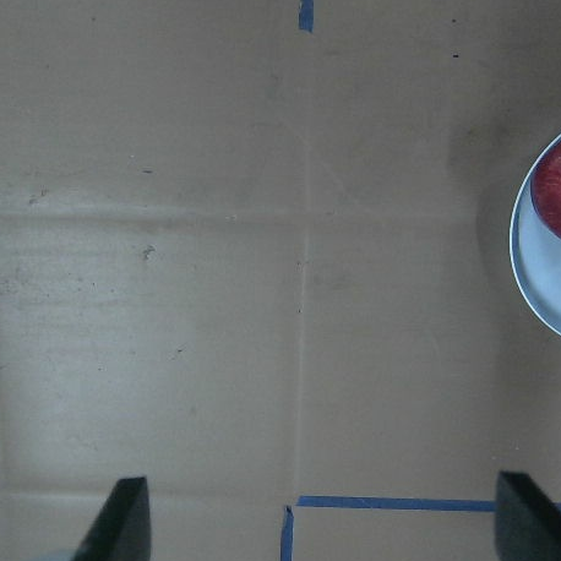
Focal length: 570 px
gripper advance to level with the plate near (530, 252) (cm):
27.4
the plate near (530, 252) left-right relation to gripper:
right
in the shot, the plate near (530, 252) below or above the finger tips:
above
